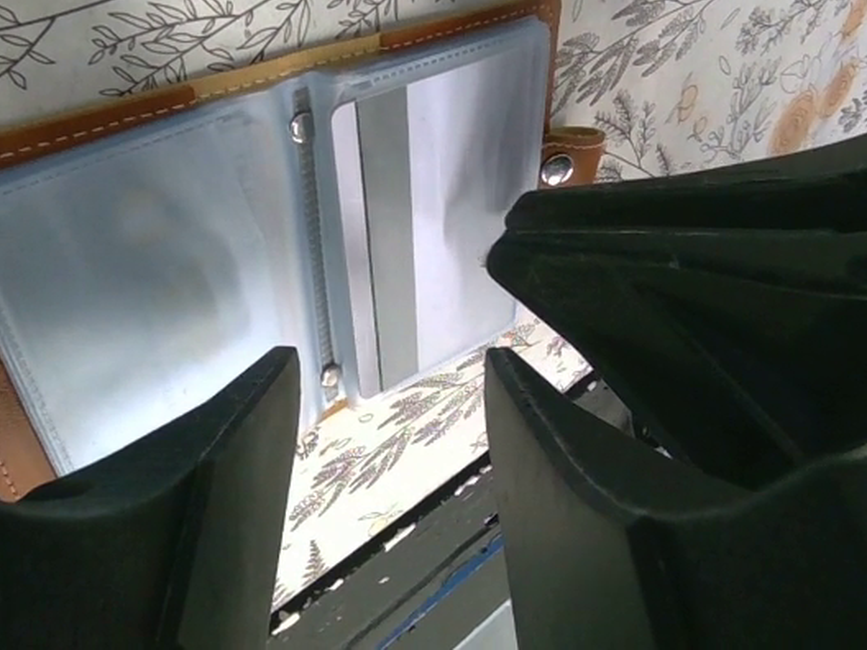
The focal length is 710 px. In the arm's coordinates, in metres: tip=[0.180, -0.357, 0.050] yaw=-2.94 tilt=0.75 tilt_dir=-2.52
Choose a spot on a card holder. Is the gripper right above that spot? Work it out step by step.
Card holder: pixel (243, 214)
Spot straight below the gripper: (321, 294)
Offset right in the image ~ -0.016 m
Offset up in the image ~ 0.028 m
Image right, in the arm's axes = (cos(yaw), sin(yaw)) = (cos(-2.94), sin(-2.94)) = (-0.980, -0.200)
Image up, in the arm's axes = (-sin(yaw), cos(yaw)) = (0.200, -0.980)
Move = offset right * image right + offset up * image up = -0.016 * (-0.980, -0.200) + 0.028 * (0.200, -0.980) = (0.021, -0.024) m
Target = tip + move = (0.180, -0.357) + (0.021, -0.024) = (0.201, -0.381) m
Distance to move = sqrt(0.021**2 + (-0.024)**2) = 0.032 m
Lined up (within 0.02 m)? 0.032 >= 0.02, so no
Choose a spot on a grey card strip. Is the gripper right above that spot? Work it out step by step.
Grey card strip: pixel (383, 120)
Spot straight below the gripper: (321, 294)
Offset right in the image ~ 0.017 m
Offset up in the image ~ 0.040 m
Image right, in the arm's axes = (cos(yaw), sin(yaw)) = (cos(-2.94), sin(-2.94)) = (-0.980, -0.200)
Image up, in the arm's axes = (-sin(yaw), cos(yaw)) = (0.200, -0.980)
Move = offset right * image right + offset up * image up = 0.017 * (-0.980, -0.200) + 0.040 * (0.200, -0.980) = (-0.009, -0.043) m
Target = tip + move = (0.180, -0.357) + (-0.009, -0.043) = (0.171, -0.400) m
Distance to move = sqrt((-0.009)**2 + (-0.043)**2) = 0.044 m
Lined up (within 0.02 m)? 0.044 >= 0.02, so no
